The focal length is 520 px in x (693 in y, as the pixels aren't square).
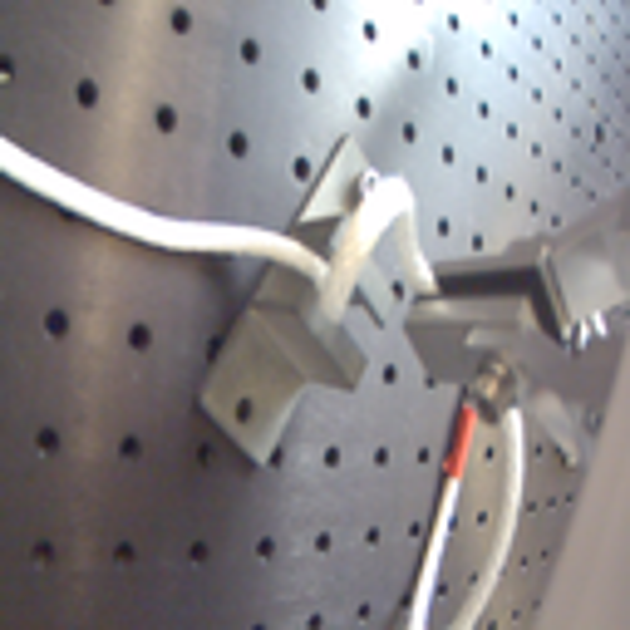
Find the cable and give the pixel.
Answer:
[155,233]

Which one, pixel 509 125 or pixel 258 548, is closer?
pixel 258 548

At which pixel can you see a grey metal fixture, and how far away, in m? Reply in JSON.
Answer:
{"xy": [302, 351], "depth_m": 0.158}

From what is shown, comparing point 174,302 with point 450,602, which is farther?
point 450,602

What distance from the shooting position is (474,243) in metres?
0.24

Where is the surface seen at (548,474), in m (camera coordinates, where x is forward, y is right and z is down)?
(0.281, 0.136, 0.070)

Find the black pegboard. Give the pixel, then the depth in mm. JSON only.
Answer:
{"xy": [155, 499], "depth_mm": 147}

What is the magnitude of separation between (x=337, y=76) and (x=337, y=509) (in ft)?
0.39

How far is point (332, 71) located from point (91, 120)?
0.288 feet

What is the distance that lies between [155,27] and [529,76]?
20.5 centimetres

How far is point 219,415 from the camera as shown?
154mm

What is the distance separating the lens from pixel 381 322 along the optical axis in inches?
6.33

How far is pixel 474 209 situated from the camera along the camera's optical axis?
0.754ft

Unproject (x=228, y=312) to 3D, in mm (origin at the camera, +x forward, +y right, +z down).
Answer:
(160, -28, -1)

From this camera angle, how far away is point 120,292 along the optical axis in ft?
0.46

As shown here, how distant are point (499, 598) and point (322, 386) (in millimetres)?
157

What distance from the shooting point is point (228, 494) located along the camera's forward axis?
161mm

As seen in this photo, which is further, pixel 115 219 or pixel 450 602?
pixel 450 602

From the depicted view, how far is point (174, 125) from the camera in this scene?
148 mm

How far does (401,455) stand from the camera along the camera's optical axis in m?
0.21
